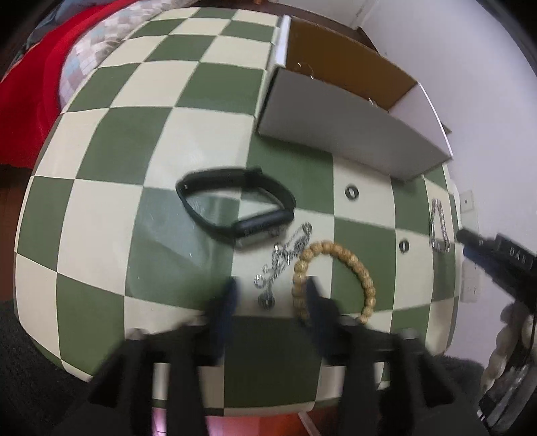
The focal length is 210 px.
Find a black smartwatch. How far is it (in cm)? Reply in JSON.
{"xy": [248, 230], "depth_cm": 11.2}
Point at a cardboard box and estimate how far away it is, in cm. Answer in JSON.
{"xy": [334, 96], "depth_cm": 11.1}
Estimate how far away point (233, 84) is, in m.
0.169
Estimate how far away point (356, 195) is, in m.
0.174
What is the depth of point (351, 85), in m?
0.199
